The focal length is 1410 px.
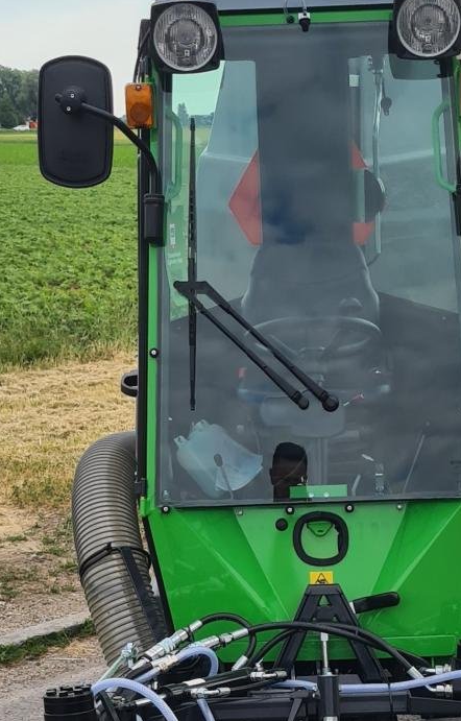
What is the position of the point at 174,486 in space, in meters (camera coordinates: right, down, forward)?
(-0.17, 0.39, 4.32)

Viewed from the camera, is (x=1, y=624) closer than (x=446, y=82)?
No

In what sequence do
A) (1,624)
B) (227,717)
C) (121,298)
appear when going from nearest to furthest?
(227,717)
(1,624)
(121,298)

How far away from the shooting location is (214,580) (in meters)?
4.26

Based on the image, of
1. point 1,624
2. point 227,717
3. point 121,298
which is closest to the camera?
point 227,717

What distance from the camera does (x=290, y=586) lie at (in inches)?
165

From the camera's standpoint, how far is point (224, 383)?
4.34 meters

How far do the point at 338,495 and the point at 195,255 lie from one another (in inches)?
33.8

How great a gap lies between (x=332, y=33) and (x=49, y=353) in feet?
36.9

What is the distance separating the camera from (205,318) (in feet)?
14.2

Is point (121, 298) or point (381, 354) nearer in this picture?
point (381, 354)

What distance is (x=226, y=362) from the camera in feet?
14.2

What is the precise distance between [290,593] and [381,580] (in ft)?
0.90

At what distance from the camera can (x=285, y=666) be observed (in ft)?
13.1

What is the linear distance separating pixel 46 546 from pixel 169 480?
3595mm

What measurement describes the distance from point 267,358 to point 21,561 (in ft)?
11.7

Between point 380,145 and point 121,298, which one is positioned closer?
point 380,145

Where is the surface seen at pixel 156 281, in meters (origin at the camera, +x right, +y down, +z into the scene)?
(-0.23, -0.25, 4.39)

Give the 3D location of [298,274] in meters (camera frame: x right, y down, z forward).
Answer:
(0.21, -0.26, 4.34)

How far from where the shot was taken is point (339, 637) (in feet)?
13.3

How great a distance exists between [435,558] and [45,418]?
7276 mm

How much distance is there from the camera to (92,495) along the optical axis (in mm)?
4946

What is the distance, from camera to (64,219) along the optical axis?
32987 millimetres
